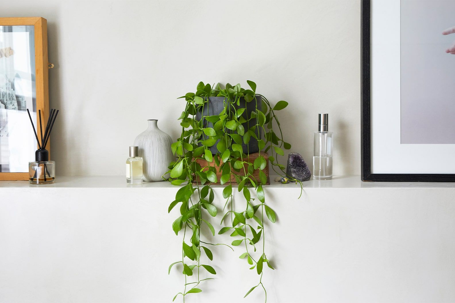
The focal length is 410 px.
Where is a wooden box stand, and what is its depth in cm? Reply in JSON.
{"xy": [241, 172], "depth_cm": 95.1}
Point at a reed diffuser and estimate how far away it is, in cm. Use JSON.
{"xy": [41, 154], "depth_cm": 102.6}
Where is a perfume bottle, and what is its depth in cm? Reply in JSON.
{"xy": [323, 150], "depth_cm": 104.3}
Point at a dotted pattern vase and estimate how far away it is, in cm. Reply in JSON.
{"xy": [154, 152], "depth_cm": 100.4}
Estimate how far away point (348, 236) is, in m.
0.930
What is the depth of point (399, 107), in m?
1.017
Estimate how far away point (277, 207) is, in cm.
93.2
